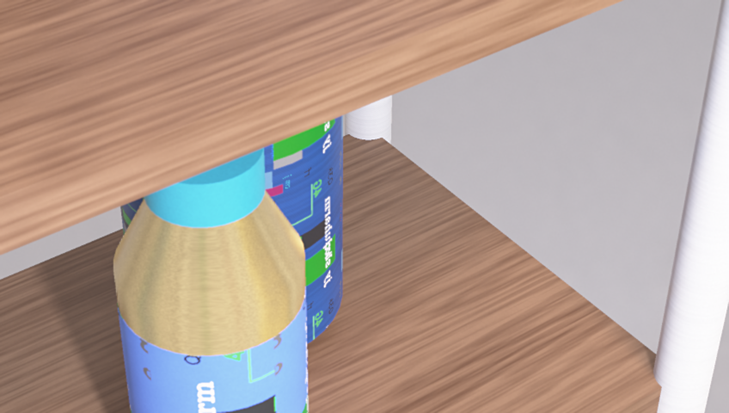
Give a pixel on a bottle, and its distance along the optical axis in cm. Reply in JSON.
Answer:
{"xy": [213, 298], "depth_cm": 36.1}

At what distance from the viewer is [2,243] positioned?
0.270 m

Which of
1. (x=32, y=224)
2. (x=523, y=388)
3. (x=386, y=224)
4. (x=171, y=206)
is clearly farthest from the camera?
(x=386, y=224)

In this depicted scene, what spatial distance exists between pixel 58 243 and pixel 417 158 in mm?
558

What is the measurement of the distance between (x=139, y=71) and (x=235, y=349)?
0.097 m

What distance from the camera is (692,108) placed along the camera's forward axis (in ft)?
7.864

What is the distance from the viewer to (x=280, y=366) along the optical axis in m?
0.383

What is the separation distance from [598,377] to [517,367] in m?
0.025

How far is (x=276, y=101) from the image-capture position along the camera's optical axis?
29.3 cm

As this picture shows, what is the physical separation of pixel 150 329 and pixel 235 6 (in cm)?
9.3

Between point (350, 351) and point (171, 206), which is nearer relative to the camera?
point (171, 206)

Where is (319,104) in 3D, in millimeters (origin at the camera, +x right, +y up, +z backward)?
(-9, 21, -301)

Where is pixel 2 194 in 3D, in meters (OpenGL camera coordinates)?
(-0.065, 0.002, -0.265)

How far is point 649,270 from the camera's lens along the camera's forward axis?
2.081 m

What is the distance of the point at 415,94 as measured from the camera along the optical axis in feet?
7.945

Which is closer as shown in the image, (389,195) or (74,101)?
(74,101)

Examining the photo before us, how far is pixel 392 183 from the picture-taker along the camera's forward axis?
0.537 meters

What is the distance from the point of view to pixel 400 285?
493 millimetres
